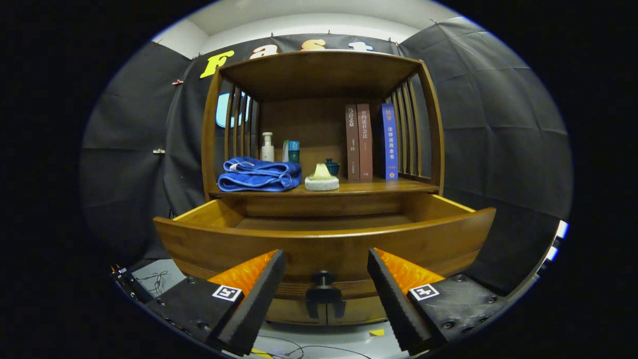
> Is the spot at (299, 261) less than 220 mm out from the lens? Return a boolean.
True
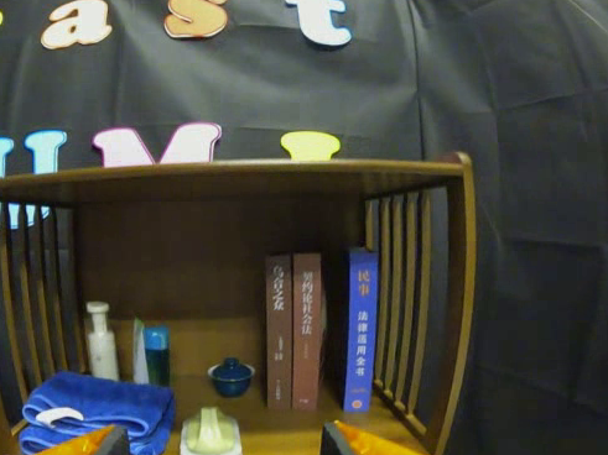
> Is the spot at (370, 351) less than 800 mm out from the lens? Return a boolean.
True
